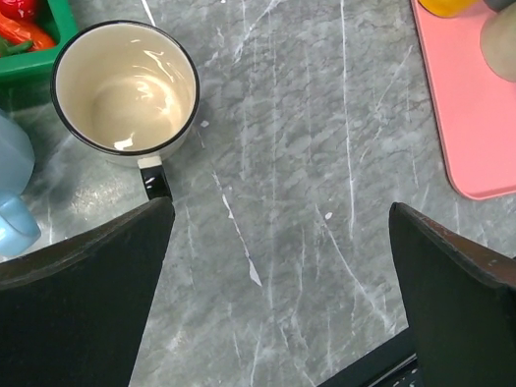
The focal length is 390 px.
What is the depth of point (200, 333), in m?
0.316
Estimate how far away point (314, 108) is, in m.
0.378
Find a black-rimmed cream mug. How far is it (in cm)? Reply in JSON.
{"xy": [124, 80], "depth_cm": 31.8}
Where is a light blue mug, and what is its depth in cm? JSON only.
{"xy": [11, 230], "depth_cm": 20.1}
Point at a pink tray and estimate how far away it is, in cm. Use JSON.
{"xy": [515, 137], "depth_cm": 45.4}
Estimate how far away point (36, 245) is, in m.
0.288
